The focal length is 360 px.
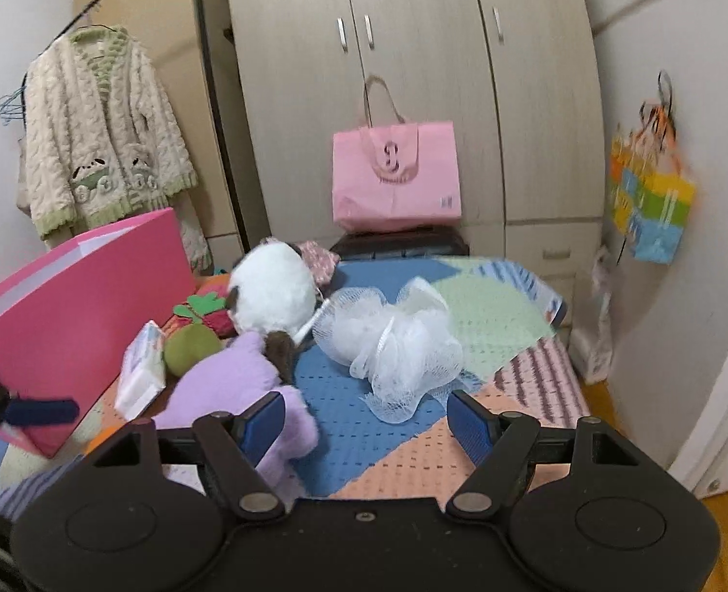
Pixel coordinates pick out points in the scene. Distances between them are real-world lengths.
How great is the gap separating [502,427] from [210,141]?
4.140 feet

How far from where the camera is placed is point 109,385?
10.12 inches

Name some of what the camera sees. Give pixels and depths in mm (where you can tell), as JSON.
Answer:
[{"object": "pink paper bag", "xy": [395, 175], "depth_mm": 857}, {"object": "cream cardigan", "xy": [96, 136], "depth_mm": 722}, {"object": "purple plush toy", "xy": [233, 386], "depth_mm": 185}, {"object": "white mesh bath puff", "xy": [393, 346]}, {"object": "colourful bag", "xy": [652, 209], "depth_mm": 532}]

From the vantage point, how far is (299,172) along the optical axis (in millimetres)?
994

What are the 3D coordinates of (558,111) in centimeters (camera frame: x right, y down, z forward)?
(55.0, -53.4, 83.0)

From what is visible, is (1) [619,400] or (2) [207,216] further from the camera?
(2) [207,216]

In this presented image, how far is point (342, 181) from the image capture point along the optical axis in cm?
88.6

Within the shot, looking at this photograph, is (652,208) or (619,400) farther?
(619,400)

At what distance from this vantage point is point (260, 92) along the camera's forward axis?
2.935ft

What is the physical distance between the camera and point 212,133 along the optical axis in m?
1.06

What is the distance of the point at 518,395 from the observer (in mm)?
191

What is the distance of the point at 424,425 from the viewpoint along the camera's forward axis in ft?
0.60

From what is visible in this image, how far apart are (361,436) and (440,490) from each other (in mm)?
54

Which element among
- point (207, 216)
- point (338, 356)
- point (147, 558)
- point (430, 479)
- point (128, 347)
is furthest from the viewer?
point (207, 216)

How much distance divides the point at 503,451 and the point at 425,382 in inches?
4.66

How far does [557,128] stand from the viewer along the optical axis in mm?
852

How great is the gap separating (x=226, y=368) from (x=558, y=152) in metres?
1.05

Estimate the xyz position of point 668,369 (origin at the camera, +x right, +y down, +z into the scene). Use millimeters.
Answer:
(725, 161, 620)
